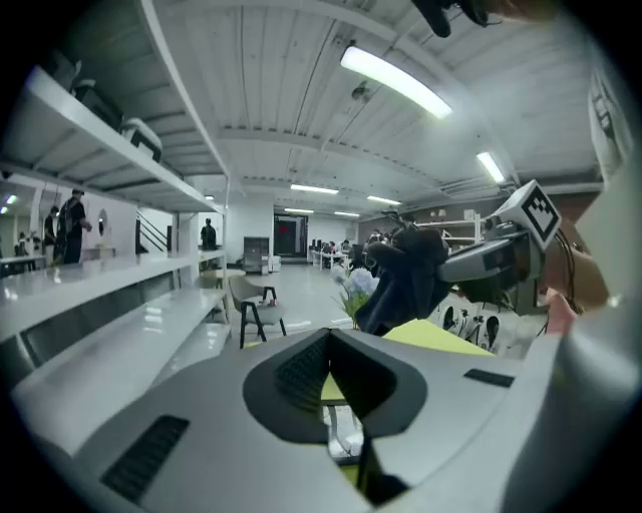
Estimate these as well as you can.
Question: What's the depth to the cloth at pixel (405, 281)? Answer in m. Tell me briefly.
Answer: It's 0.17 m away.

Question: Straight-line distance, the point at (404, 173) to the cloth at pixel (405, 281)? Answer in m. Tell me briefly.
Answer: I'd say 3.57 m.

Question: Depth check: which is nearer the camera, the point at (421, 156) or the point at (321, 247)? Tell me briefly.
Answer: I'd say the point at (421, 156).

